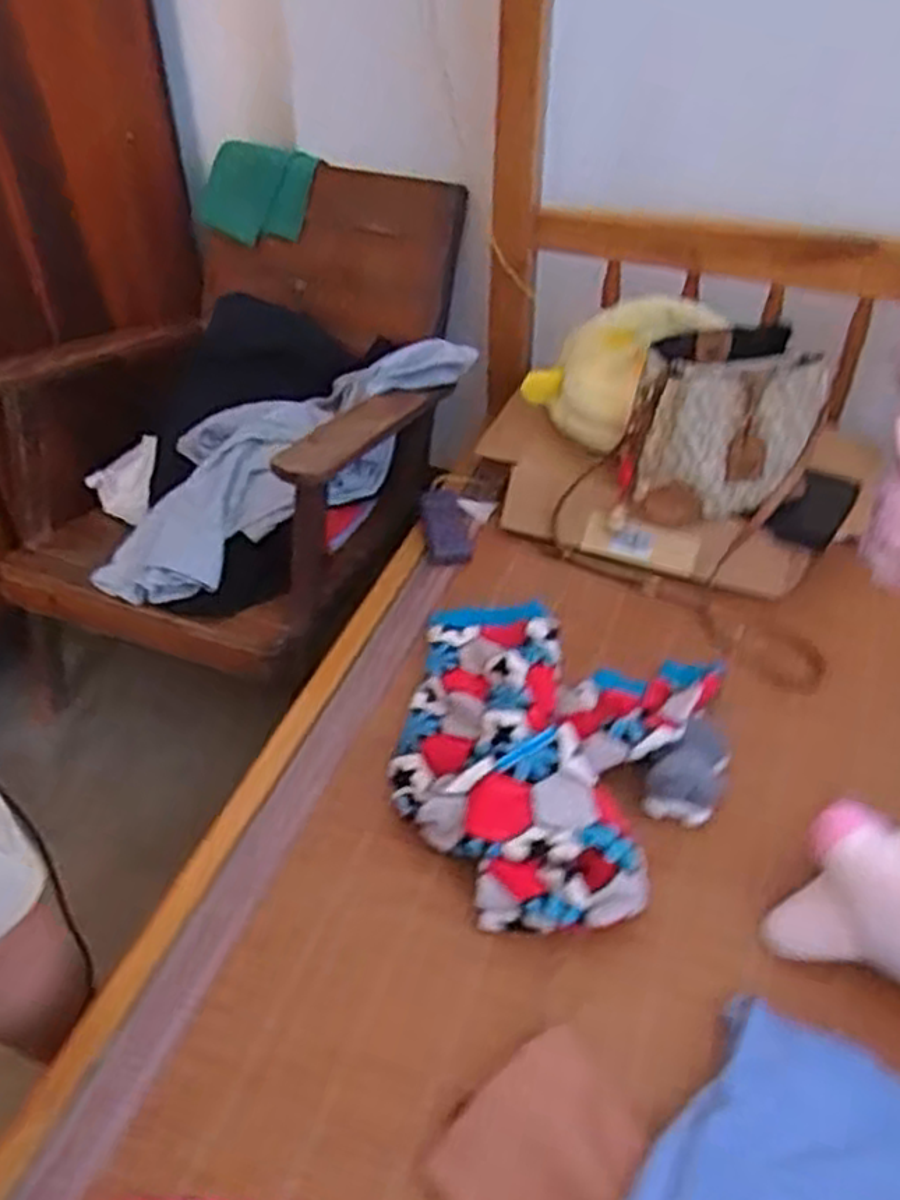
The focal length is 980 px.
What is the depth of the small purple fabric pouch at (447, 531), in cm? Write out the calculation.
Endpoints: (443, 488), (452, 566)
Physical size ≈ 10.2 cm
Size in pixels = √((452 - 443)² + (566 - 488)²) = 79 px
Depth = focal length · physical size / size in pixels = 980 · 10.2 / 79 = 126.5 cm
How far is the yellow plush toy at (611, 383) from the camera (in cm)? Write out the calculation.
Endpoints: (690, 299), (563, 435)
Physical size ≈ 23.8 cm
Size in pixels = √((690 - 563)² + (435 - 299)²) = 186 px
Depth = focal length · physical size / size in pixels = 980 · 23.8 / 186 = 125.4 cm
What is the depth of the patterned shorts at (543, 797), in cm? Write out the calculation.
Endpoints: (387, 767), (727, 767)
Physical size ≈ 34.1 cm
Size in pixels = 727 - 387 = 340 px
Depth = focal length · physical size / size in pixels = 980 · 34.1 / 340 = 98.3 cm
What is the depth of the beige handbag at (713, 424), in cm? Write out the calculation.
Endpoints: (632, 423), (820, 423)
Physical size ≈ 22.2 cm
Size in pixels = 820 - 632 = 188 px
Depth = focal length · physical size / size in pixels = 980 · 22.2 / 188 = 115.7 cm
